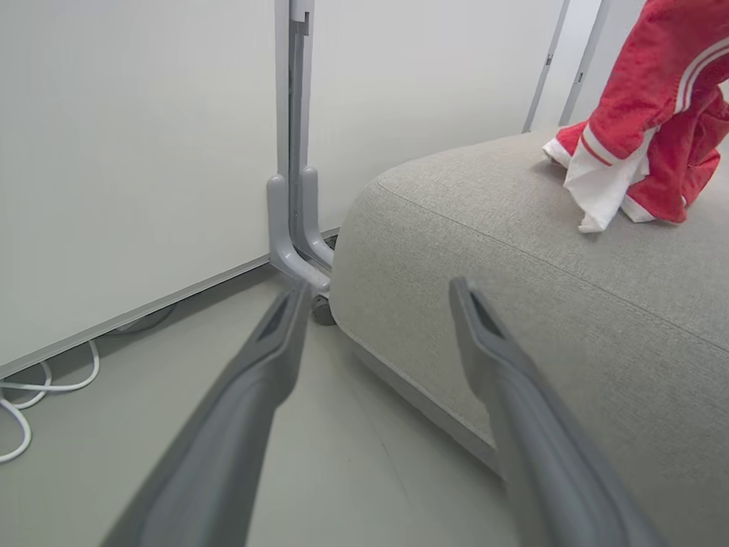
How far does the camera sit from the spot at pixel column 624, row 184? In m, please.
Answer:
Roughly 0.327 meters
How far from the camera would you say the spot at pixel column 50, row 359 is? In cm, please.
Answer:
Roughly 60.1 centimeters
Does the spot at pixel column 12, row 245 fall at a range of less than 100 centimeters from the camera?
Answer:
Yes
